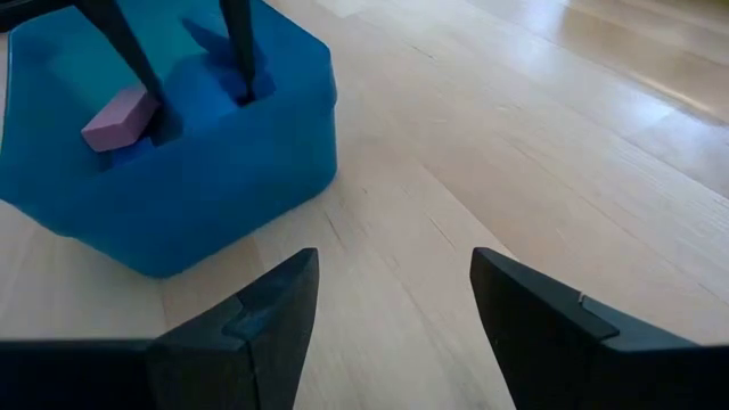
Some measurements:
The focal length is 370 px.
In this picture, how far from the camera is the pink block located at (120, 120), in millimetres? 203 mm
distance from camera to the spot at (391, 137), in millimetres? 218 mm
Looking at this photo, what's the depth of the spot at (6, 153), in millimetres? 136 mm
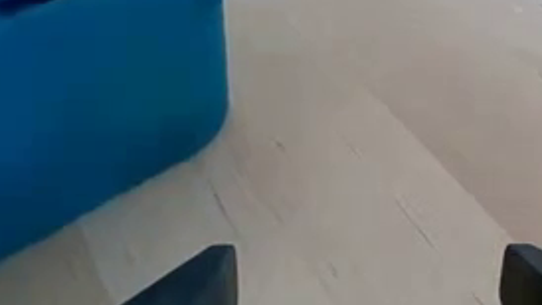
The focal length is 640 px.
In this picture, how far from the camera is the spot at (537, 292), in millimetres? 89 mm
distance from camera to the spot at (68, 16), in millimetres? 140 mm
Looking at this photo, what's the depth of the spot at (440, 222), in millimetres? 165 mm
